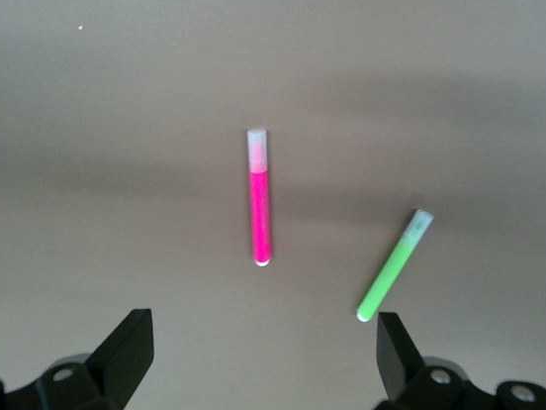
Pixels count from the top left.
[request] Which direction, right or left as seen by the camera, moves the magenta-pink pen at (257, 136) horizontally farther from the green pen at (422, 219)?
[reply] Left.
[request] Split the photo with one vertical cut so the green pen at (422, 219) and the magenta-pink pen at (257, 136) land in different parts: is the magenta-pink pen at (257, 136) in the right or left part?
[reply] Left.
